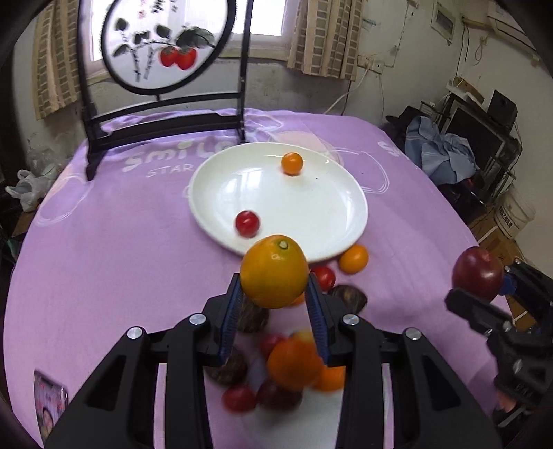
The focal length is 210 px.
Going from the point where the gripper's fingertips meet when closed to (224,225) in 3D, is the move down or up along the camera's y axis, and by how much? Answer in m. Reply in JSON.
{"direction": "up", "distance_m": 0.038}

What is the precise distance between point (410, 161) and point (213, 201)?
526 mm

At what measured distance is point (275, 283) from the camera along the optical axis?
0.097 meters

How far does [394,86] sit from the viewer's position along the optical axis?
37.44 inches

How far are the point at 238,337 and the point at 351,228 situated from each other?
195 millimetres

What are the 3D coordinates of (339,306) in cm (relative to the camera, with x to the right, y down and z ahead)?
(3.1, 3.6, 9.0)

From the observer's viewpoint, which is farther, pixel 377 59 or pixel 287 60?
pixel 377 59

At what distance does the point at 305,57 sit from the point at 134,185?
2.598ft

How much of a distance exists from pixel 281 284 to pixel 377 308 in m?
0.190

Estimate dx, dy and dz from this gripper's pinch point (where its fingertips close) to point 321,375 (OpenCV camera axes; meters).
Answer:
(0.041, 0.090, 0.014)

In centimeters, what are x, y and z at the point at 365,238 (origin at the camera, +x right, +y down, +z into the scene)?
(13.7, 1.6, 29.4)

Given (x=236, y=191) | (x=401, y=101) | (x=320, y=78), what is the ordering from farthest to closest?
1. (x=401, y=101)
2. (x=320, y=78)
3. (x=236, y=191)

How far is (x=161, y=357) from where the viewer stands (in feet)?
0.201

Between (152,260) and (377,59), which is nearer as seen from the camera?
(152,260)

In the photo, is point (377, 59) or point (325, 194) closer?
point (325, 194)

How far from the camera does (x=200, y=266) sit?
0.770 feet

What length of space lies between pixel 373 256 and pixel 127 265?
327mm

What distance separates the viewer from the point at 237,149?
0.354m

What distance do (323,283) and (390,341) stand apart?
0.152m

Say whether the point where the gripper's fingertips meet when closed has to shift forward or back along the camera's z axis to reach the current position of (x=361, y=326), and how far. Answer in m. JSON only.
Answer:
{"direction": "back", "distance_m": 0.058}

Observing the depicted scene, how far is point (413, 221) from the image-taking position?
1.072ft

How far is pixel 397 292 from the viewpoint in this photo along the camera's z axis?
0.239m

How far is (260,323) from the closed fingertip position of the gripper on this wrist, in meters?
0.081

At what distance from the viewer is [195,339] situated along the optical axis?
0.219 ft

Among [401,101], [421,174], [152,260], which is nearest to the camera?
[152,260]

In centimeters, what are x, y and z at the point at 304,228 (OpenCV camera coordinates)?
(4.2, 0.2, 28.6)

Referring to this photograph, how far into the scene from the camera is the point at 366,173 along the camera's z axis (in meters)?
0.394
